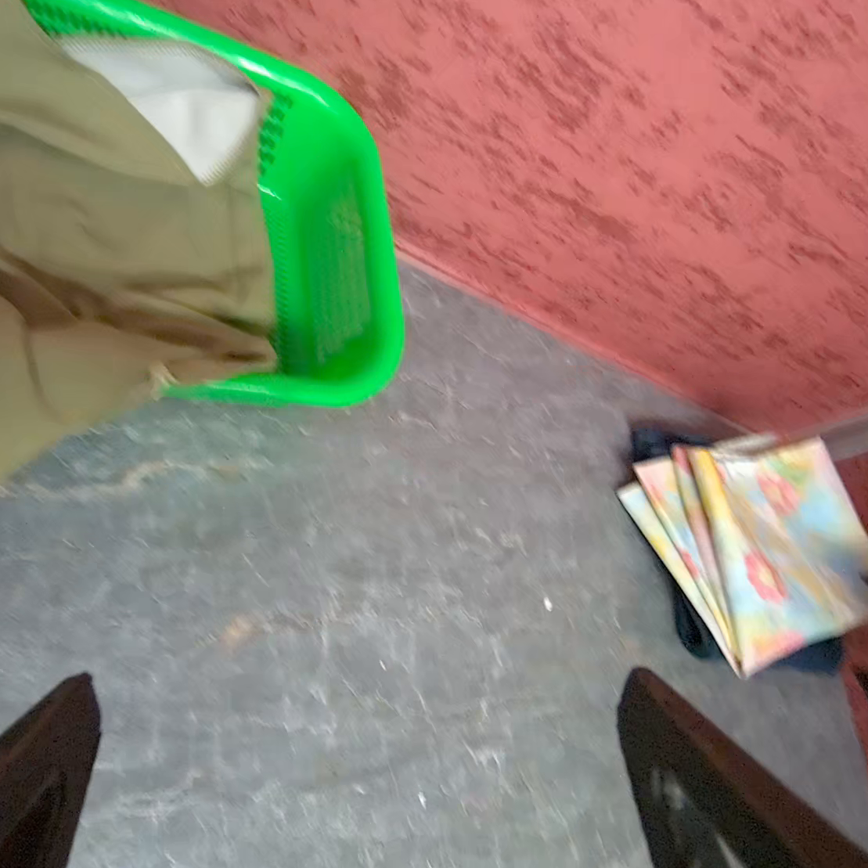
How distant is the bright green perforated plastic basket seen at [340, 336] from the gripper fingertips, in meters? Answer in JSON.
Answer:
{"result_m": 0.320}
